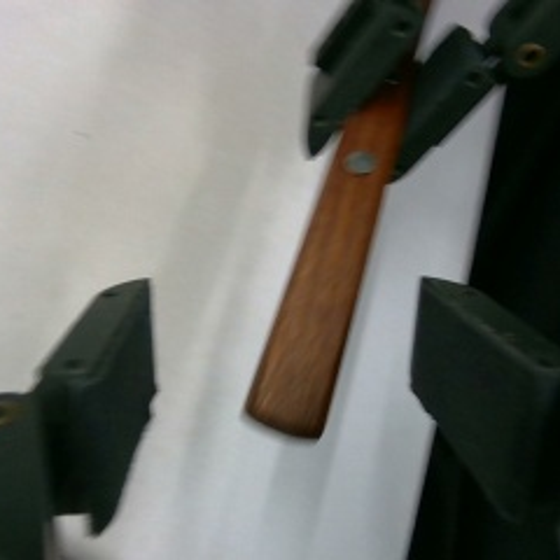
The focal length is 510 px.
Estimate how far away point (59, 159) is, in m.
0.17
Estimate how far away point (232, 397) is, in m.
0.17
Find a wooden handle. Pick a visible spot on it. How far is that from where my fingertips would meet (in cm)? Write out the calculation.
Where the fingertips would meet: pixel (287, 314), depth ≈ 11.4 cm
Wooden handle: pixel (288, 404), depth ≈ 10.1 cm
Forward = object depth - fingertip depth = 10.1 - 11.4 = -1.3 cm
Right of the fingertips ≈ -0.1 cm
Down from the fingertips ≈ 1.7 cm
Distance = sqrt(forward^2 + right^2 + down^2) = sqrt((-1.3)^2 + (-0.1)^2 + 1.7^2) = 2.1 cm
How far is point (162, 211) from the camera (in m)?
0.18
